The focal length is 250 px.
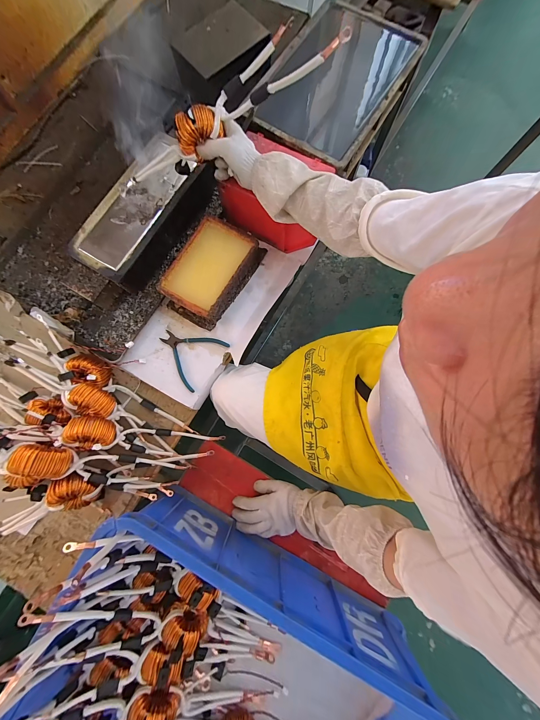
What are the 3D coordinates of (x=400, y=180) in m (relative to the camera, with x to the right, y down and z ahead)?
(0.845, -1.166, 1.626)

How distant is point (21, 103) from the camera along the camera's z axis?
648 millimetres

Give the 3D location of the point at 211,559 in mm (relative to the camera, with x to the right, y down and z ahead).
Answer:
(-96, 330, 415)

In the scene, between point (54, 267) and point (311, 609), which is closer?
point (311, 609)

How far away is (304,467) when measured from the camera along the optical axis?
1.672 feet

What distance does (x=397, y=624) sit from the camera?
51.3cm

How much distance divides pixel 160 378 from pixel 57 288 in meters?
0.33

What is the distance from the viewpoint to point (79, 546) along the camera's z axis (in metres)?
0.36

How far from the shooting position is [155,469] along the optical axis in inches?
21.32

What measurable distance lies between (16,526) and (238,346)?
530 mm

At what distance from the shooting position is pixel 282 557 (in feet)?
1.76

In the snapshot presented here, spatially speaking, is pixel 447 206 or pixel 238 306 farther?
pixel 238 306

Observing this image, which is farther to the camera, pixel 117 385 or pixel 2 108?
pixel 2 108

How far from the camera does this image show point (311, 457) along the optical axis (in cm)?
47.1

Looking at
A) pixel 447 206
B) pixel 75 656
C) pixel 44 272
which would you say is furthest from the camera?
pixel 44 272

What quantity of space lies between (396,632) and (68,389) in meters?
0.79

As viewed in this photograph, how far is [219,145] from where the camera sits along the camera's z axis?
16.87 inches

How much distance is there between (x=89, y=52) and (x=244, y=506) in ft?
4.21

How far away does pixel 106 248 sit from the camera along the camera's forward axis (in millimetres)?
513

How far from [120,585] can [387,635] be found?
49.8 cm

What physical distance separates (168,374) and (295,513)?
1.295 ft

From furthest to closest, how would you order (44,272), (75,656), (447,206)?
(44,272) → (75,656) → (447,206)

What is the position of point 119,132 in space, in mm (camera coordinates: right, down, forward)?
(-295, -446, 491)
